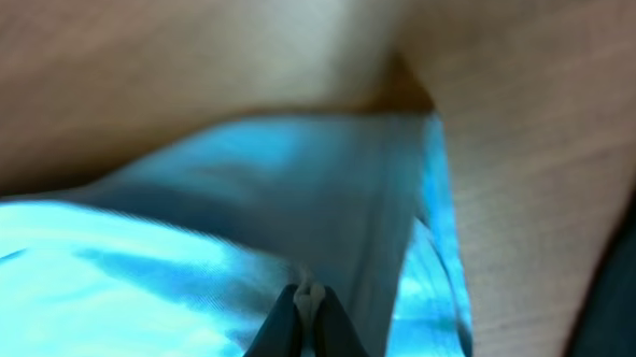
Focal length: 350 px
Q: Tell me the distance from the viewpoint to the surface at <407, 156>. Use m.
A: Somewhere near 0.165 metres.
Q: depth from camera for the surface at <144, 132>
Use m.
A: Looks like 0.188 metres.
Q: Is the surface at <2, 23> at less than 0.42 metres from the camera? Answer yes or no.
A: Yes.
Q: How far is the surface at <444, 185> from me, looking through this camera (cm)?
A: Its depth is about 17.7 centimetres.
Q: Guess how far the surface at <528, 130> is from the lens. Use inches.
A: 6.3 inches.
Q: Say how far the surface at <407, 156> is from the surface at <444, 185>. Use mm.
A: Roughly 28 millimetres.
